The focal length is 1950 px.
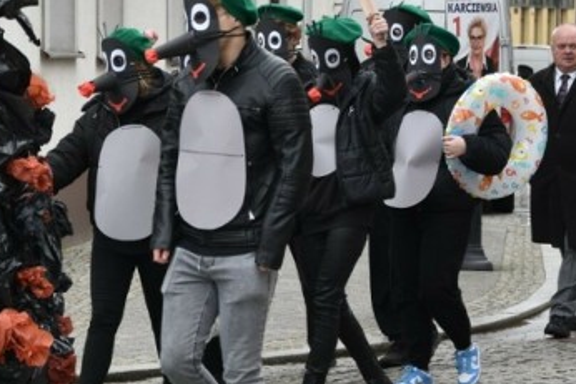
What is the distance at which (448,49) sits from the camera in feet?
33.4

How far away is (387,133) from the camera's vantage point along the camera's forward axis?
10.3 meters

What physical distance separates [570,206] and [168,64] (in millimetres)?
8179

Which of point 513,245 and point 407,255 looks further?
point 513,245

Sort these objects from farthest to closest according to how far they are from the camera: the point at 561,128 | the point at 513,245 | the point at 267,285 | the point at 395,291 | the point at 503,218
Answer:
the point at 503,218 → the point at 513,245 → the point at 561,128 → the point at 395,291 → the point at 267,285

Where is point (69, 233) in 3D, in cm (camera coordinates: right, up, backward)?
(-91, -17, -804)

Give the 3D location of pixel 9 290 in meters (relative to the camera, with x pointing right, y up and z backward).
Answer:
(-1.05, -0.37, -7.31)

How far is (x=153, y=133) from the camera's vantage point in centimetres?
864

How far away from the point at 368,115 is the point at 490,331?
3.99 m

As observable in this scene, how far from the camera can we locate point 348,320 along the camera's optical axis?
947 centimetres

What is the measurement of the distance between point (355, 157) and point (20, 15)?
198 centimetres

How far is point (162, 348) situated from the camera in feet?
23.6

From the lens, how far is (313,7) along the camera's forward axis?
33.3 meters

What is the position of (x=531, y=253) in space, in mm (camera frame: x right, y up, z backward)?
(2201, -556, -17689)

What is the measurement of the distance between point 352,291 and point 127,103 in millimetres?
6163

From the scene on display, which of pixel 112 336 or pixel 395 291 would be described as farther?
pixel 395 291

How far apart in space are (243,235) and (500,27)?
15.5m

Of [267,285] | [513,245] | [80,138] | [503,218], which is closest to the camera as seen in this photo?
[267,285]

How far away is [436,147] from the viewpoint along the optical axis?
396 inches

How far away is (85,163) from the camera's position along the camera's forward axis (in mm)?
8777

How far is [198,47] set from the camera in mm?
7172

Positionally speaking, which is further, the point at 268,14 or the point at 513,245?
the point at 513,245

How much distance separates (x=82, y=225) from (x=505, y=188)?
7.57 meters
